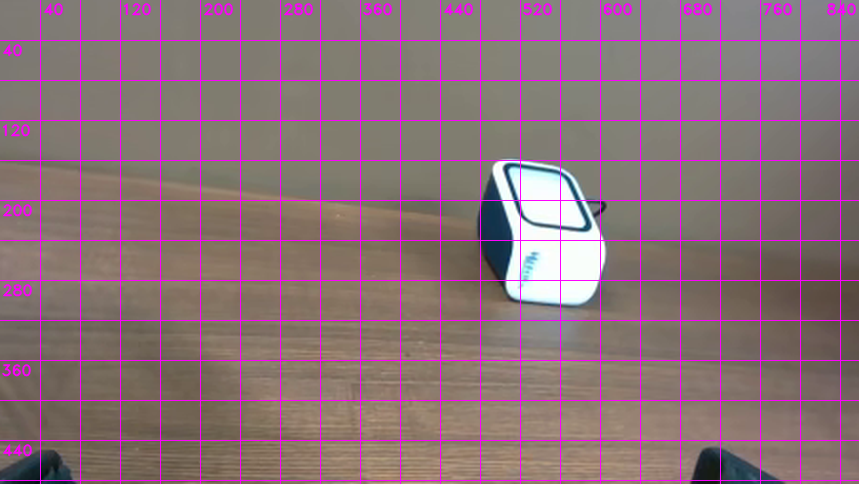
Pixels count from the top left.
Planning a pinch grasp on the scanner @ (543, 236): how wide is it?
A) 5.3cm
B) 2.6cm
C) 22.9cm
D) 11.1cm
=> D
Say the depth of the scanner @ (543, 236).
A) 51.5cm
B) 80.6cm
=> A
